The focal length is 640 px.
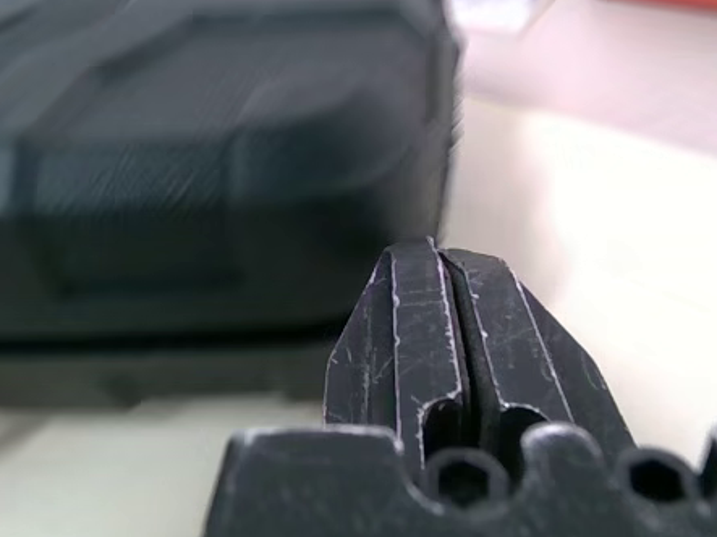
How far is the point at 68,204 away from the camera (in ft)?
0.34

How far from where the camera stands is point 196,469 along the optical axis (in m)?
0.15

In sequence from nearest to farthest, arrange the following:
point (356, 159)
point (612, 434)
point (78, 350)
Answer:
point (612, 434) → point (356, 159) → point (78, 350)

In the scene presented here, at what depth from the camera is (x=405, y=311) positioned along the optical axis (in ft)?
0.24

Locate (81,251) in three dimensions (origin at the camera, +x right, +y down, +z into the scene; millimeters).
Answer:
(-47, -3, 110)

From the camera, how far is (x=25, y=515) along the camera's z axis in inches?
5.73

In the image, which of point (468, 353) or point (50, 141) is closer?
point (468, 353)

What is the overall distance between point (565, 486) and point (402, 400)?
1.9 centimetres

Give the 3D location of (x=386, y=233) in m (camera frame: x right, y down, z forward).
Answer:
(0.005, -0.006, 0.101)

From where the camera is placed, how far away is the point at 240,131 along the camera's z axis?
9.3 cm

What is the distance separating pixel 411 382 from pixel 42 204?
7.4cm

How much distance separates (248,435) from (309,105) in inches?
2.09

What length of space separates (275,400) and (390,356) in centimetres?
7.9

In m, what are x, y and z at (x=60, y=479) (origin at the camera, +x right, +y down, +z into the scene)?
(-0.068, 0.049, 0.151)

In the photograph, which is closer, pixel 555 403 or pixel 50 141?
pixel 555 403

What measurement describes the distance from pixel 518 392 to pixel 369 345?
0.058ft

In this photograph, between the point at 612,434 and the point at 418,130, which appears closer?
the point at 612,434

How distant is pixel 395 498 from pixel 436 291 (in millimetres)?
33

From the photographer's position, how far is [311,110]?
3.60 inches

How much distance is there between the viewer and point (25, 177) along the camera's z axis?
10.5 centimetres

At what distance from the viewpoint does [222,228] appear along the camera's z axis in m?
0.10

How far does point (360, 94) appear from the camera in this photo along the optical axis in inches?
3.86

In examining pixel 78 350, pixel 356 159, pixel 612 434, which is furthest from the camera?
pixel 78 350
